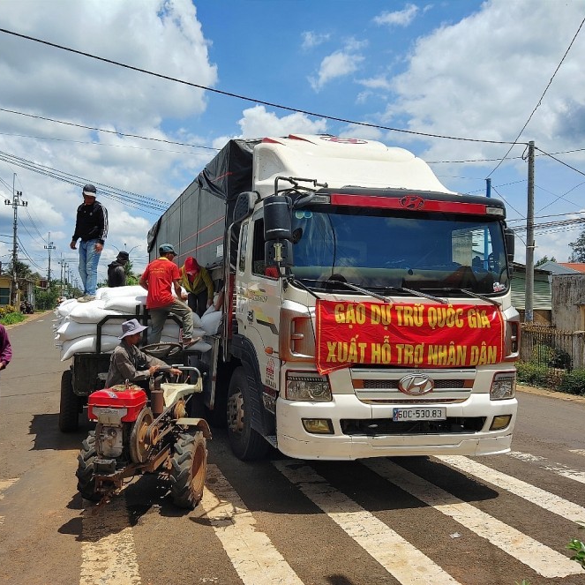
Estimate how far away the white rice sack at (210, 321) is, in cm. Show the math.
Endpoints: (211, 312), (211, 335)
Actual size ≈ 29.7 cm
Size in the image = 335 − 312 = 23 px
Focal length ≈ 580 px
Depth = focal length × actual size ÷ size in the image = 580 × 29.7 ÷ 23 = 749.0 cm
